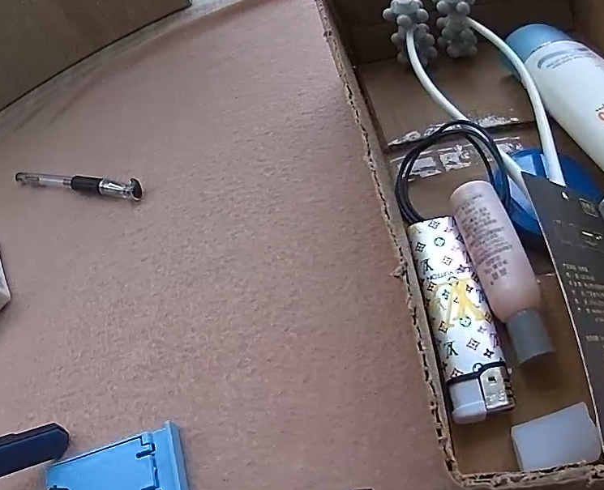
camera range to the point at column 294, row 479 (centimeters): 17.3
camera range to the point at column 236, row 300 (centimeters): 22.8
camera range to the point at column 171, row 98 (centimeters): 34.3
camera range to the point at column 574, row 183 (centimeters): 18.3
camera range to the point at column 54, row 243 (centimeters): 29.7
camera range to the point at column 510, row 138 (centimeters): 23.0
